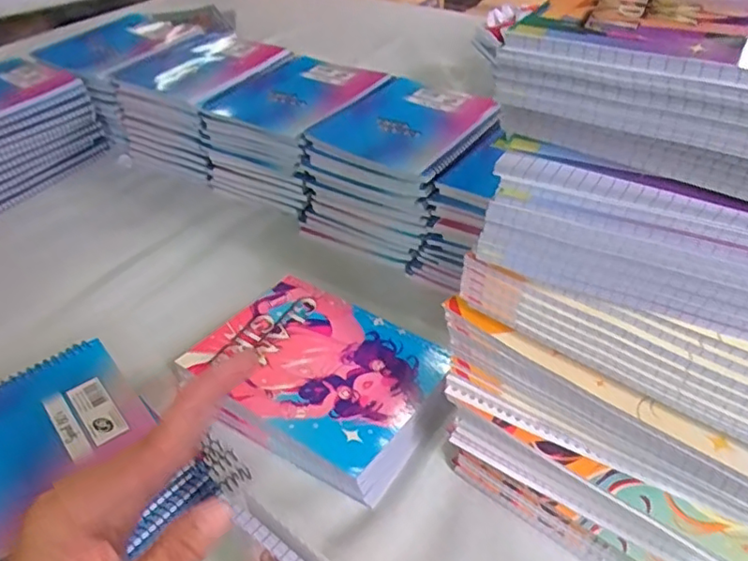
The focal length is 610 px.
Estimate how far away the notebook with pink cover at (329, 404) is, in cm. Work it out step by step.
Edge pixels: (194, 345), (406, 464)
Physical span ≈ 21.0 cm
Span in pixels = √((406 - 194)² + (464 - 345)²) = 243 px
Depth = focal length × physical span / span in pixels = 610 × 21.0 / 243 = 52.7 cm
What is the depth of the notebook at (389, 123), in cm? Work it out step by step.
Edge pixels: (305, 136), (496, 106)
Physical span ≈ 22.7 cm
Span in pixels = √((496 - 305)² + (136 - 106)²) = 193 px
Depth = focal length × physical span / span in pixels = 610 × 22.7 / 193 = 71.7 cm
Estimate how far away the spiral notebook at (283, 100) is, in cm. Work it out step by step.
Edge pixels: (203, 124), (385, 75)
Physical span ≈ 24.4 cm
Span in pixels = √((385 - 203)² + (124 - 75)²) = 188 px
Depth = focal length × physical span / span in pixels = 610 × 24.4 / 188 = 79.2 cm
